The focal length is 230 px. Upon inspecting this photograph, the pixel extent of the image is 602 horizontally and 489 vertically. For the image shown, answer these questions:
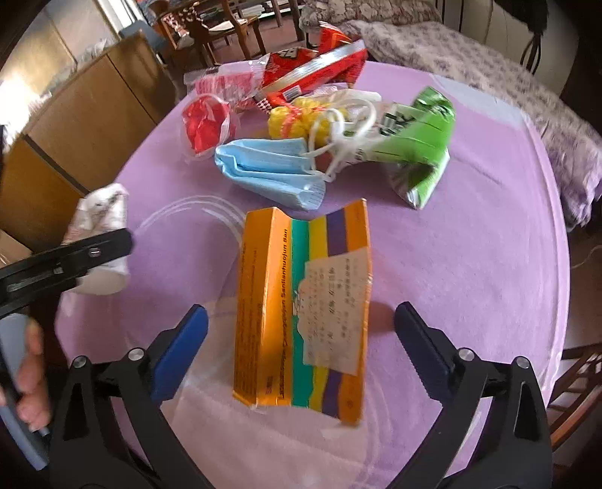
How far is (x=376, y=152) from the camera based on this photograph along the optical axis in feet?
0.315

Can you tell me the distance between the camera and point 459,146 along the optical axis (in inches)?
5.85

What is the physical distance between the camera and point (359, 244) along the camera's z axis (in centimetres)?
10.4

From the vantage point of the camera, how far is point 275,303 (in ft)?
0.349

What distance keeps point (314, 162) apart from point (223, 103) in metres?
0.091

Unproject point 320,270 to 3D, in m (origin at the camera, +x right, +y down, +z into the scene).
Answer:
(0.009, 0.014, 0.115)

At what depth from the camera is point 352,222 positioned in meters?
0.111

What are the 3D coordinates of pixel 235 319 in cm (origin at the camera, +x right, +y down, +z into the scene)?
(-3.9, 4.6, 12.8)

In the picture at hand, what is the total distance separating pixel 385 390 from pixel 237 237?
0.130 meters

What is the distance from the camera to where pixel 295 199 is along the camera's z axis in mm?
125

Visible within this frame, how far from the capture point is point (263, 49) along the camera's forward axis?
1145 mm

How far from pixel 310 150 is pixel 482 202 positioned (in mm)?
127

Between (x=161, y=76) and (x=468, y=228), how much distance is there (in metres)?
1.615

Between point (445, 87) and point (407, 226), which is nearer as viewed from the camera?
point (407, 226)

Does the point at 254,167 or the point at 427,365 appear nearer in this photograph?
the point at 427,365

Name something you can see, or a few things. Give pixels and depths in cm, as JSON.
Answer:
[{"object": "blue face mask", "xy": [271, 169], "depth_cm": 13.5}, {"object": "flattened orange box", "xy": [304, 308], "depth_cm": 11.3}, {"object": "green snack bag", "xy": [421, 139], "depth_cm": 8.6}, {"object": "yellow crumpled wrapper", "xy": [293, 120], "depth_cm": 13.2}]

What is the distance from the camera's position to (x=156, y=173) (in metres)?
0.201

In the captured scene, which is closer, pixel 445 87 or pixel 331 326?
pixel 331 326
